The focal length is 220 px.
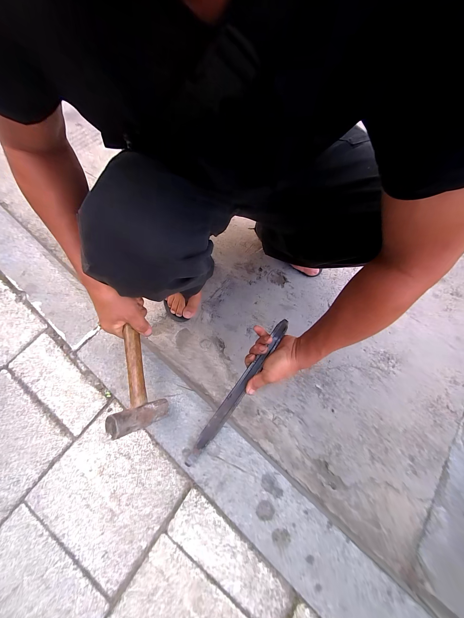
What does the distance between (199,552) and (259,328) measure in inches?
16.82

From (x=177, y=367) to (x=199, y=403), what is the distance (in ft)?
0.47

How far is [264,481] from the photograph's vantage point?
431 millimetres

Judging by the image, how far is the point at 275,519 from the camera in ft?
1.34

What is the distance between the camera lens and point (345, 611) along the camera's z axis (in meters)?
0.36

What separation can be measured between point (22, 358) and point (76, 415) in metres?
0.20

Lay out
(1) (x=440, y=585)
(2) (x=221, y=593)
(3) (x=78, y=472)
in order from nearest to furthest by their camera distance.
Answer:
(2) (x=221, y=593) → (3) (x=78, y=472) → (1) (x=440, y=585)

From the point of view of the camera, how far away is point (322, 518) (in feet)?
1.35

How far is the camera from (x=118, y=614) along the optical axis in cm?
36.6

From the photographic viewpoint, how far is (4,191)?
709mm

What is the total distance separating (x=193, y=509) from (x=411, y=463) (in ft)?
1.80

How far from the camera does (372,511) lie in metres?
0.52

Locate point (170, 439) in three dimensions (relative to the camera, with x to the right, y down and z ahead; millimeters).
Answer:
(-129, 274, 454)

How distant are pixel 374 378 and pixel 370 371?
2.0 centimetres

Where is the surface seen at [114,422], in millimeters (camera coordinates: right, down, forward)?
(-194, 187, 356)

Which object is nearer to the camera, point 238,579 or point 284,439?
point 238,579

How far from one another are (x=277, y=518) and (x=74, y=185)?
0.70 m

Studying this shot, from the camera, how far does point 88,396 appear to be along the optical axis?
484 mm

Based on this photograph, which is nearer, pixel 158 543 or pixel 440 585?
pixel 158 543

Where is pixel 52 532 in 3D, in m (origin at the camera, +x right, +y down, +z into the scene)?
(-0.333, 0.417, 0.402)

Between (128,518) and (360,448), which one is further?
(360,448)

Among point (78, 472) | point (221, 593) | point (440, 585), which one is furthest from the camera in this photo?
point (440, 585)

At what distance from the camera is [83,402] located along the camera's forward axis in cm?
48.0
